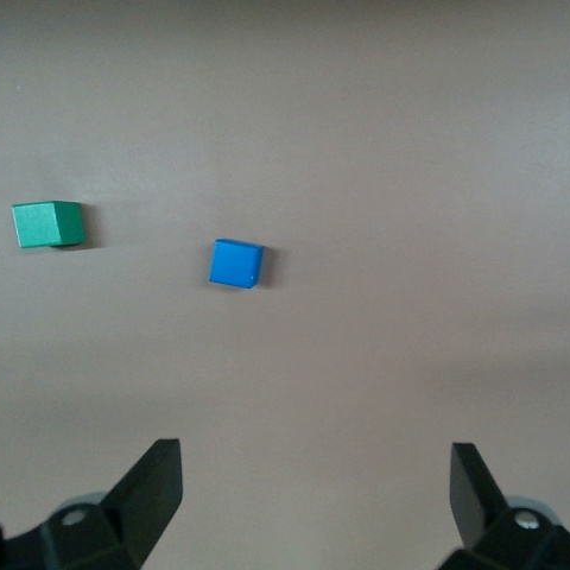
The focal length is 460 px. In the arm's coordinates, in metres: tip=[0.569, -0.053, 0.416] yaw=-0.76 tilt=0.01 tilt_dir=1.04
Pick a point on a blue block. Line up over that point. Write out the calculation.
Blue block: pixel (235, 266)
Spot straight below the gripper: (340, 300)
Gap right in the picture ≈ -0.118 m
Gap up in the picture ≈ 0.047 m
Picture right, in the arm's axes = (cos(yaw), sin(yaw)) = (cos(-0.76), sin(-0.76)) = (0.725, -0.689)
Picture up, in the arm's axes = (-sin(yaw), cos(yaw)) = (0.689, 0.725)
Move = gap right * picture right + gap up * picture up = -0.118 * (0.725, -0.689) + 0.047 * (0.689, 0.725) = (-0.053, 0.115) m
Target = tip + move = (0.569, -0.053) + (-0.053, 0.115) = (0.516, 0.062) m
Distance to move = sqrt((-0.053)^2 + 0.115^2) = 0.127 m
Lined up already (within 0.02 m)? 0.127 >= 0.02, so no
